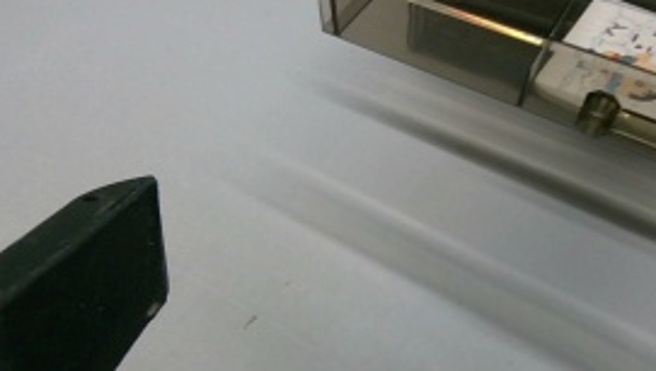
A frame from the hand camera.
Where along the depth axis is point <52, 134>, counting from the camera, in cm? Point <52, 134> sits about 26.0 centimetres away.
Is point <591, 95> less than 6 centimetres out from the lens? no
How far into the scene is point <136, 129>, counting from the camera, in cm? Somewhere near 26.0 centimetres.
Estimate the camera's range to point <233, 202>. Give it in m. 0.229 metres or so.
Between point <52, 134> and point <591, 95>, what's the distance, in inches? I get 9.3 inches.
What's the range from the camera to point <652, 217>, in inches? 8.4 inches, roughly.
